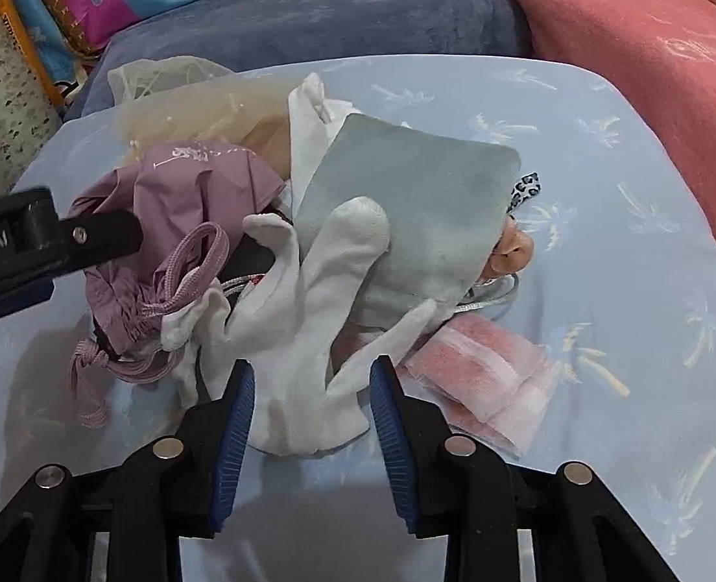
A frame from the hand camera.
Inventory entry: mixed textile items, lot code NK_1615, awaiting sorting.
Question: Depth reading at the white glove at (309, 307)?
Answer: Roughly 5.8 inches from the viewpoint.

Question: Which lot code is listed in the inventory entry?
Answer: NK_1615

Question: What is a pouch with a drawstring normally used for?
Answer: It is used for storing and carrying small items.

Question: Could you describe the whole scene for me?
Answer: A pile of soft items, including a white glove, a mauve drawstring pouch, a grey-green cloth and flat pink packets, sits on a light blue patterned surface. Black gripper fingers with blue pads reach in from the bottom, and another dark gripper part shows at the left. Blue and reddish upholstery-like fabric is visible behind.

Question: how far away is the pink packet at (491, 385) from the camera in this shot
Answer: Maybe 5.5 inches.

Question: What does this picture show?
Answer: It shows a robotic gripper in front of a heap of fabric items and small packets on a pale blue patterned surface.

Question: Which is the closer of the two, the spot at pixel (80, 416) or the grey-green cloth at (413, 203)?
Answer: The grey-green cloth at (413, 203) sits closer.

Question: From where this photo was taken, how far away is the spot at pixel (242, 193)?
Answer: Roughly 6.1 inches.

